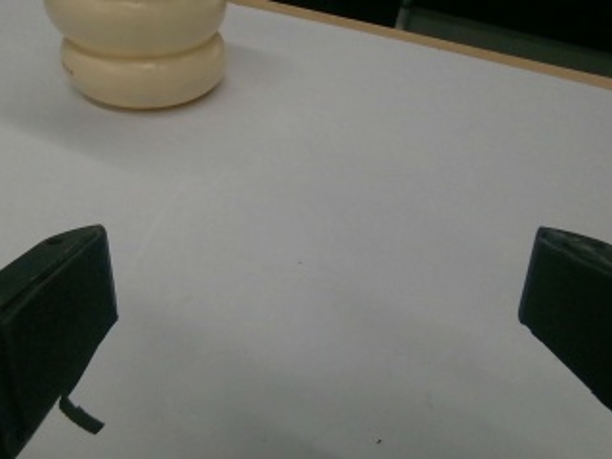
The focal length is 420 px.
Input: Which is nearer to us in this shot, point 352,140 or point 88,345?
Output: point 88,345
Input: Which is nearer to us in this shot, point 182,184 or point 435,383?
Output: point 435,383
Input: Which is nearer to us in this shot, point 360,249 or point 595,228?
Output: point 360,249
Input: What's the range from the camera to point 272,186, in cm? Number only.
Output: 21.0
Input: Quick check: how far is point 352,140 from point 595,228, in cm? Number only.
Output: 13.2
